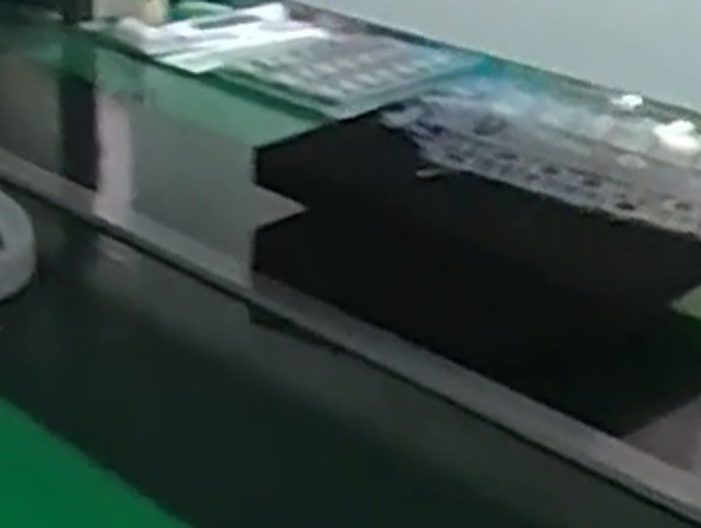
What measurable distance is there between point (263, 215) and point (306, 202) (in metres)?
0.06

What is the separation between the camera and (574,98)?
4.716 ft

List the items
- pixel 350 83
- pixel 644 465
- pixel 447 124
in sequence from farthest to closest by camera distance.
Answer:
pixel 350 83 > pixel 447 124 > pixel 644 465

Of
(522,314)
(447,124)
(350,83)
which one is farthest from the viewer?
(350,83)

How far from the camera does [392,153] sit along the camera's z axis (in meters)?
1.32

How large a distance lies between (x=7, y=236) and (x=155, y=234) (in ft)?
0.53

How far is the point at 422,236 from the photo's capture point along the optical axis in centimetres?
126.9

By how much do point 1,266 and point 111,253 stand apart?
205mm

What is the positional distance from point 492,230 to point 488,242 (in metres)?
0.01

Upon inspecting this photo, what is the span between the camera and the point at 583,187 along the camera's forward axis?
1287mm

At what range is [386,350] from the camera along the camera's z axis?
1.11m

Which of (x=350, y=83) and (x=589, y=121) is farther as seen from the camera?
(x=350, y=83)

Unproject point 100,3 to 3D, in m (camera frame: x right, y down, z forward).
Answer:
(-0.396, -0.412, 2.028)

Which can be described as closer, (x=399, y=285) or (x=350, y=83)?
(x=399, y=285)

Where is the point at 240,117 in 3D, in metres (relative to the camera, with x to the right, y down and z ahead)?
(-0.156, -0.207, 1.818)

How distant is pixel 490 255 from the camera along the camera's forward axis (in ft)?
4.13

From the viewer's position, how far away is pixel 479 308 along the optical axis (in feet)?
4.13

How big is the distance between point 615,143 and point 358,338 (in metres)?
0.44

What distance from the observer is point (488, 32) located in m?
0.41

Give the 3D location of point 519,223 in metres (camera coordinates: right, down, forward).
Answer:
(0.167, -0.039, 1.266)

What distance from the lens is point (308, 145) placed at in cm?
128.6

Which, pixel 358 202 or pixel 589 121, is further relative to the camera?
pixel 589 121

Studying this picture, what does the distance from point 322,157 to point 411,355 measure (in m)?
0.27
